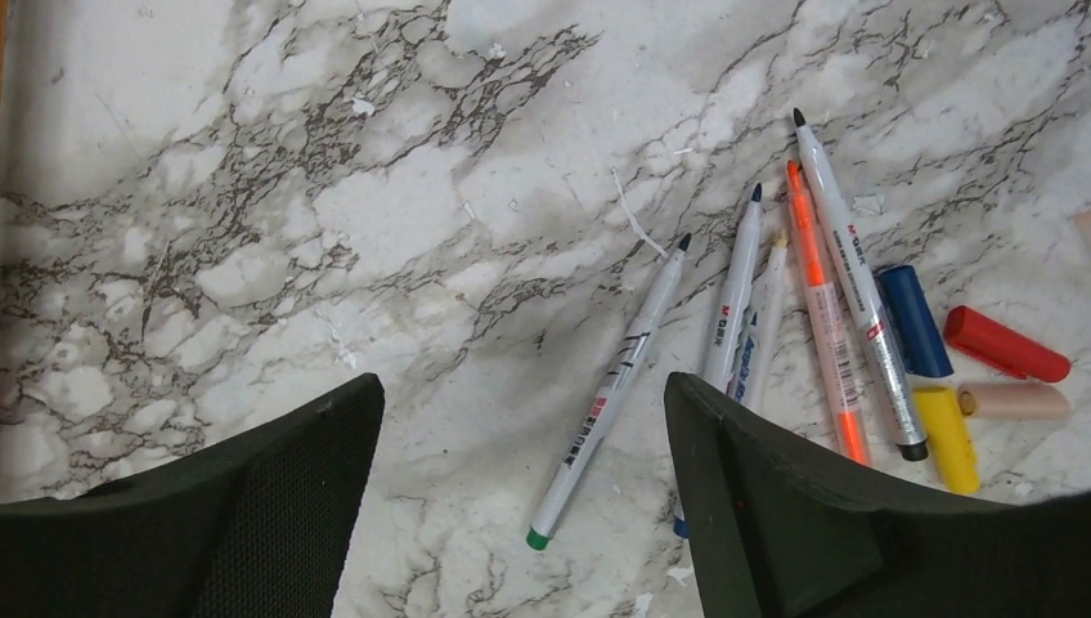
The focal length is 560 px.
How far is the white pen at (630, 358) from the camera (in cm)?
21.6
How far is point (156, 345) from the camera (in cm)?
23.3
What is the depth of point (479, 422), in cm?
22.5
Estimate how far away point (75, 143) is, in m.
0.225
